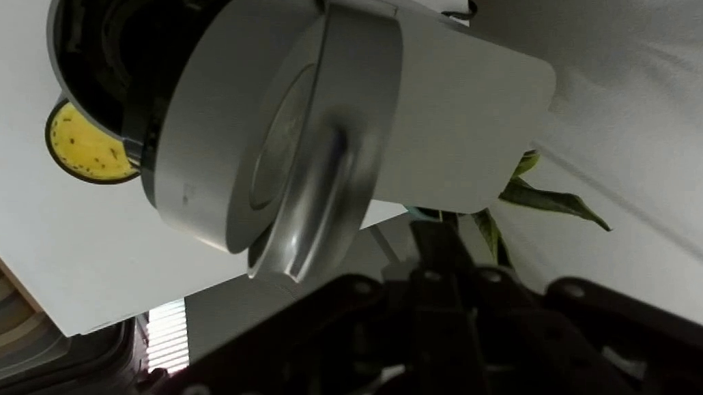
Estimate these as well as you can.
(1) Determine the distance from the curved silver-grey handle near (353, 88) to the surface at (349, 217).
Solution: 3.9 centimeters.
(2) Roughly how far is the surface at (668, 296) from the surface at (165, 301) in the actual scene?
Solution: 77.0 centimeters.
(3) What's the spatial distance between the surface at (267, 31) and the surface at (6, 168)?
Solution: 48.9 centimeters.
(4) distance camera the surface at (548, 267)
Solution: 114.4 centimeters.
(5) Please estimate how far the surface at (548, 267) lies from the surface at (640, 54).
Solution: 60.1 centimeters.
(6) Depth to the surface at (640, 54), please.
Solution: 65.6 centimeters.
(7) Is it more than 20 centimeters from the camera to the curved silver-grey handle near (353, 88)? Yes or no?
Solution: No.
